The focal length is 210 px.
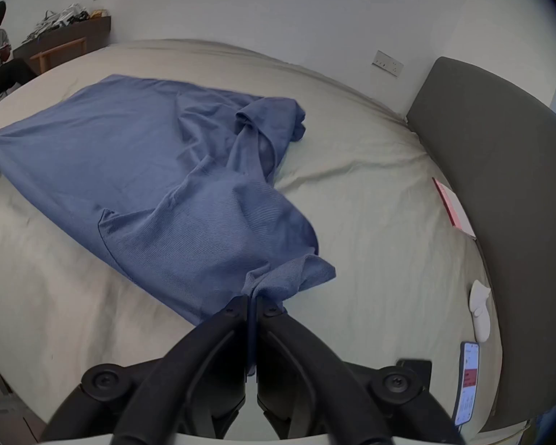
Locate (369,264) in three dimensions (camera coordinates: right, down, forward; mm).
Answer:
(125, 58, 260)

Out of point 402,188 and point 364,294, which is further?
point 402,188

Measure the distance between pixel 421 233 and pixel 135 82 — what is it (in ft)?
2.465

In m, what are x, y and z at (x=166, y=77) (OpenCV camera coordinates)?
(-0.319, -0.429, 0.441)

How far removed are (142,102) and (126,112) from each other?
1.79 inches

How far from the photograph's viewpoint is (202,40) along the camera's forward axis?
2.906 feet

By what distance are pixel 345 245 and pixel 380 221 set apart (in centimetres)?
10.1

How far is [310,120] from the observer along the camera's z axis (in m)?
0.471

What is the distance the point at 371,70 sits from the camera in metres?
0.902

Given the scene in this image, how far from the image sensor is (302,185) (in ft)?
1.008

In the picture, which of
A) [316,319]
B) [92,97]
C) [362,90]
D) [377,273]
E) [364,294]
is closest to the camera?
[316,319]

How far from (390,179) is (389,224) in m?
0.156

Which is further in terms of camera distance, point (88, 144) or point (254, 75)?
point (254, 75)

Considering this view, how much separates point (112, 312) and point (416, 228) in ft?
1.565

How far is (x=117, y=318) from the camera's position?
0.134 metres

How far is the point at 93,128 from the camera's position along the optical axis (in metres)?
0.238

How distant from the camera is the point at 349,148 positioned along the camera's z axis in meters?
0.443

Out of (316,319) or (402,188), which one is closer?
(316,319)

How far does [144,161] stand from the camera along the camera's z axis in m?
0.223

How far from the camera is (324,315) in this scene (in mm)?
202

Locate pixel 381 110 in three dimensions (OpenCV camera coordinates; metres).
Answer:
(0.554, -0.565, 0.886)

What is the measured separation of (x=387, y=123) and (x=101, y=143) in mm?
984

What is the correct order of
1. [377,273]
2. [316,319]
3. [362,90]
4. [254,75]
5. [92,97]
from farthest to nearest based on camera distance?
[362,90], [254,75], [92,97], [377,273], [316,319]
